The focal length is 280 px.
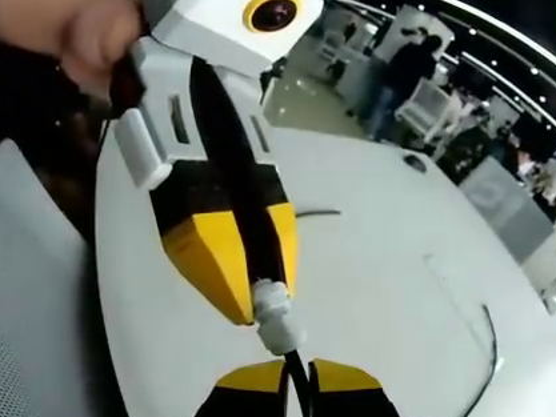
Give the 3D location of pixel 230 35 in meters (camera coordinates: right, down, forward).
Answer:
(-0.022, -0.079, 0.109)

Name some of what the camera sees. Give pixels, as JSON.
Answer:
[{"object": "thin black cable", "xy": [304, 389]}]

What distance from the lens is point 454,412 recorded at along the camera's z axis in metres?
0.281

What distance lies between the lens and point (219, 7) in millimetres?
92

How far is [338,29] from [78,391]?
16.617ft

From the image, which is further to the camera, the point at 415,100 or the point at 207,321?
the point at 415,100

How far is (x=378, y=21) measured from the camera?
3565mm

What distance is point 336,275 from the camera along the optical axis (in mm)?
414

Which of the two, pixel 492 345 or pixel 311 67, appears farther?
pixel 311 67

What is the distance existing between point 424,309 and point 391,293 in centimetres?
7.9

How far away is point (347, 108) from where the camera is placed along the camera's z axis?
11.849 ft

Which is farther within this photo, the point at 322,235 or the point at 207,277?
the point at 322,235

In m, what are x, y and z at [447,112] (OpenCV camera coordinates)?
(1.705, -1.008, 2.383)

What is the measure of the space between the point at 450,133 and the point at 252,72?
3.232m

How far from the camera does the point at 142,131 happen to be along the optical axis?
0.303ft

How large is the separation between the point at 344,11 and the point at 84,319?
5096 mm

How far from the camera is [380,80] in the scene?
297.2 cm

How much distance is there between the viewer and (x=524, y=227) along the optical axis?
30.55 inches
